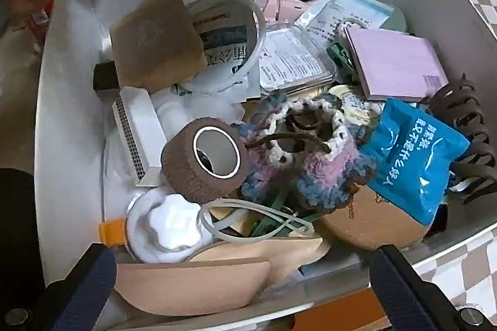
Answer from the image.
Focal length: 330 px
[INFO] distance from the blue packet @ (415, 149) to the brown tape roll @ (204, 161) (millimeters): 128
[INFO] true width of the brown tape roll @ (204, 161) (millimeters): 46
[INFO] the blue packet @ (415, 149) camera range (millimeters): 185
